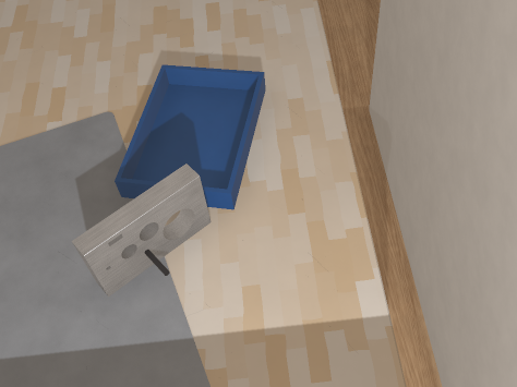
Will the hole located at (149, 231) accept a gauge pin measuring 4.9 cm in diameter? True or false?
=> False.
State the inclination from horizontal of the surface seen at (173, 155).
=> ~0 degrees.
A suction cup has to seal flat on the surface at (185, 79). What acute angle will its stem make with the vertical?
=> ~90 degrees.
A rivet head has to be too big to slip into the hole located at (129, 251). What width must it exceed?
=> ~2.2 cm.
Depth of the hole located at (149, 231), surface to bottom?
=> ~1.8 cm.
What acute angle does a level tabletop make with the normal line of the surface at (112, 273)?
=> ~1 degree.
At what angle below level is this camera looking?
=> ~52 degrees.
